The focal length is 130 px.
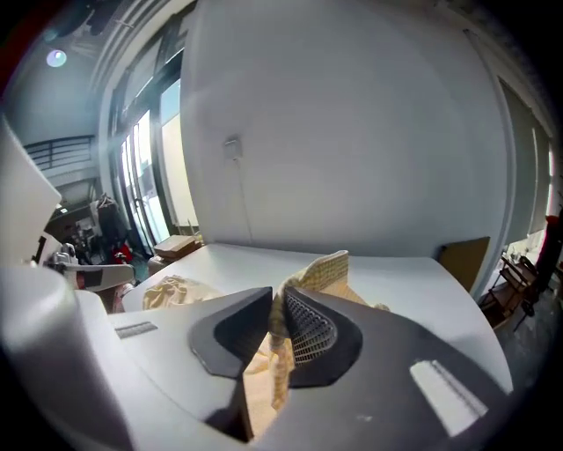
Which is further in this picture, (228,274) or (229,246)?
(229,246)

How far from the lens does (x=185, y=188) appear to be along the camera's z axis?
1.148m

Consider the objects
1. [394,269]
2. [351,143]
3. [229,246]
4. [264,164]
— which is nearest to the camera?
[394,269]

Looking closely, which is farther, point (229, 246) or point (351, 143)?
point (229, 246)

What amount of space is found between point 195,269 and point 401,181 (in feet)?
3.270

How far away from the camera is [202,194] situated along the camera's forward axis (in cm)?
72.8

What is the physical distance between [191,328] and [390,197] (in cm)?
68.6

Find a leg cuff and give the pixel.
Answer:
(325, 272)

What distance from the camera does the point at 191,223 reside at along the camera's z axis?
1259 mm

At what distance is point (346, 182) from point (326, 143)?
18.5 cm

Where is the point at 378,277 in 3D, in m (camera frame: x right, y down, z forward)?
(0.317, 0.179, 0.357)

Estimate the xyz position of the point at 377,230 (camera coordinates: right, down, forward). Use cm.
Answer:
(44.0, 3.4, 52.6)

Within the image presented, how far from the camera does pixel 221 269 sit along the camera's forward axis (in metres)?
0.524

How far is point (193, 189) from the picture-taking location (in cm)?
73.2

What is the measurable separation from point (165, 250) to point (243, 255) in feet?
1.682

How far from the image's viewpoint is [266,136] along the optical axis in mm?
542

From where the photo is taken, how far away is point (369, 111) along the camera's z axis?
391 mm

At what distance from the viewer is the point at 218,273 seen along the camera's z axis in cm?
50.0
